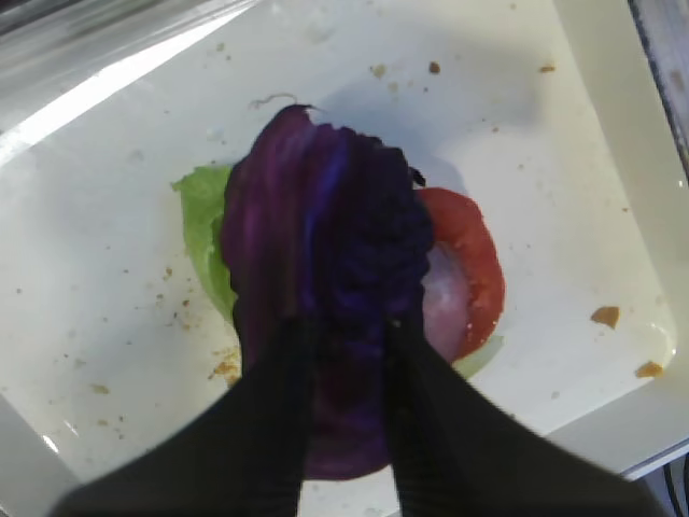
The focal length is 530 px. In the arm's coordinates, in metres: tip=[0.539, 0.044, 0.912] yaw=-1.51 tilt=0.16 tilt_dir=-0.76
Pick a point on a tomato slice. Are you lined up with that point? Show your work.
Tomato slice: at (460, 228)
Going straight down, the gripper lands at: (350, 355)
Error right in the picture ≈ 0.040 m
Error up in the picture ≈ 0.018 m
Picture right, in the arm's axes = (cos(yaw), sin(yaw)) = (cos(-1.51), sin(-1.51)) = (0.061, -0.998)
Picture up, in the arm's axes = (-sin(yaw), cos(yaw)) = (0.998, 0.061)
Move = error right × picture right + error up × picture up = 0.040 × (0.061, -0.998) + 0.018 × (0.998, 0.061) = (0.020, -0.039) m
Target = tip + move = (0.539, 0.044) + (0.020, -0.039) = (0.559, 0.005) m
Distance to move = √(0.020² + (-0.039)²) = 0.044 m
Lined up (within 0.02 m)? 0.044 ≥ 0.02, so no
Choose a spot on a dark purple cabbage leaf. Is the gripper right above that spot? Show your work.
Dark purple cabbage leaf: at (326, 232)
Going straight down, the gripper lands at: (350, 355)
Error right in the picture ≈ -0.003 m
Error up in the picture ≈ 0.026 m
Picture right, in the arm's axes = (cos(yaw), sin(yaw)) = (cos(-1.51), sin(-1.51)) = (0.061, -0.998)
Picture up, in the arm's axes = (-sin(yaw), cos(yaw)) = (0.998, 0.061)
Move = error right × picture right + error up × picture up = -0.003 × (0.061, -0.998) + 0.026 × (0.998, 0.061) = (0.026, 0.005) m
Target = tip + move = (0.539, 0.044) + (0.026, 0.005) = (0.565, 0.049) m
Distance to move = √(0.026² + 0.005²) = 0.026 m
Lined up (within 0.02 m)? 0.026 ≥ 0.02, so no
